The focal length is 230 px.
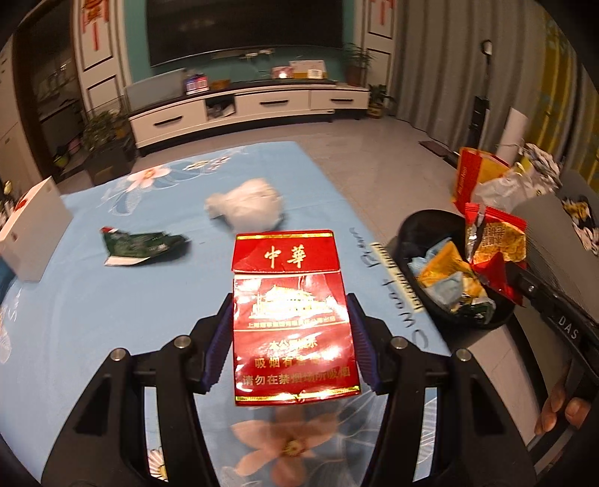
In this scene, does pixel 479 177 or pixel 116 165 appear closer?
pixel 479 177

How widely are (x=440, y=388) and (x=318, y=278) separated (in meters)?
0.08

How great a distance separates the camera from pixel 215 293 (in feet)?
0.79

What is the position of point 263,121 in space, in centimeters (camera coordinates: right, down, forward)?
(-22.0, -98.2, 171.0)

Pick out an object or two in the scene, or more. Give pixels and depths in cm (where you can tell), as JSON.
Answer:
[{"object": "red cigarette pack", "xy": [292, 318], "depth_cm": 10.0}, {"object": "blue floral tablecloth", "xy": [93, 299]}, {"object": "white crumpled bag", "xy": [248, 204], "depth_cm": 26.4}]

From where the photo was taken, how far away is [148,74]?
4.083 ft

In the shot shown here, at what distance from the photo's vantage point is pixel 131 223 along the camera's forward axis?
321 mm

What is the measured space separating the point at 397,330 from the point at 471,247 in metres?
0.11

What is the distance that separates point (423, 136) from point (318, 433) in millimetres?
2412

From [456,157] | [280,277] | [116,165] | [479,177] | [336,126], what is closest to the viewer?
[280,277]

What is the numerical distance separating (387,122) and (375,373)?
8.245 feet

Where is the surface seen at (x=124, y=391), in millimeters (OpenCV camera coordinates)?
(-52, 47, 46)

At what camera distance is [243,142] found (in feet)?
5.06

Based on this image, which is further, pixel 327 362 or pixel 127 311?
pixel 127 311

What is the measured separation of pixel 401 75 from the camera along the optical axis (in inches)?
71.04

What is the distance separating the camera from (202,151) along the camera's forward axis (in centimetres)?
147.0

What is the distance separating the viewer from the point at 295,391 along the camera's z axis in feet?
0.27

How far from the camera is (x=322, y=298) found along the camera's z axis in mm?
106
